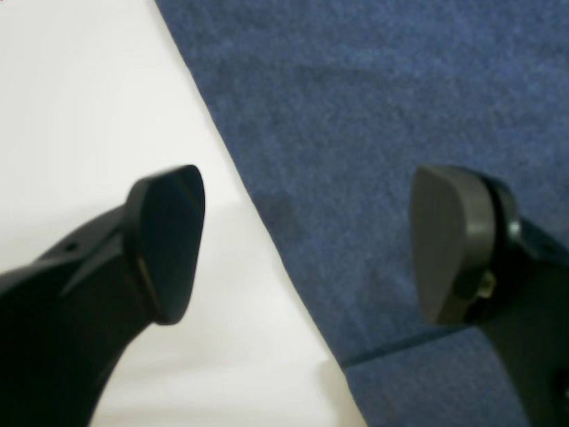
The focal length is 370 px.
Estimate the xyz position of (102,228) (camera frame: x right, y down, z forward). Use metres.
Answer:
(-0.039, 0.003, 0.084)

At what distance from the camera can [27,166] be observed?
0.241 metres

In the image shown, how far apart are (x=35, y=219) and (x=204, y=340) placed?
13.4 cm

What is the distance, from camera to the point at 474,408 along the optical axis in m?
0.174

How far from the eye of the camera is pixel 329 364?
200mm

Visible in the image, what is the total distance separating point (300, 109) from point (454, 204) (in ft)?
0.370

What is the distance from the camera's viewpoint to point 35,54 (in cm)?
21.8

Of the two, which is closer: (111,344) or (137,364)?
(111,344)

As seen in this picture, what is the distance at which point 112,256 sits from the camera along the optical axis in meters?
0.076

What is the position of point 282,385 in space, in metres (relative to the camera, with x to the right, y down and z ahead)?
(-0.001, 0.099, 0.214)

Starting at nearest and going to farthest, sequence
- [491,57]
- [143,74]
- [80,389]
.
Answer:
[80,389] → [491,57] → [143,74]

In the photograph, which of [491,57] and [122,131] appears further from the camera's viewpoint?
[122,131]

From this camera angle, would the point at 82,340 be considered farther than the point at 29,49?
No

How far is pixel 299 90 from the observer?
0.171m

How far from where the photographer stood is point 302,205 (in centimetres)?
18.2

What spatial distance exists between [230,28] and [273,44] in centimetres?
2.3

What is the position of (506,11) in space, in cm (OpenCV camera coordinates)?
(8.7, -7.9, 13.7)

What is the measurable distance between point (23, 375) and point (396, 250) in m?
0.144

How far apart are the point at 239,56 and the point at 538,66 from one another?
0.128 m

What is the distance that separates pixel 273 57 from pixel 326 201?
0.071 metres

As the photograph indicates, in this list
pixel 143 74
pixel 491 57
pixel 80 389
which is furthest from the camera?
pixel 143 74

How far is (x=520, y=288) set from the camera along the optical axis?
0.069 metres

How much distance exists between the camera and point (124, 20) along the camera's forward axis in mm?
194
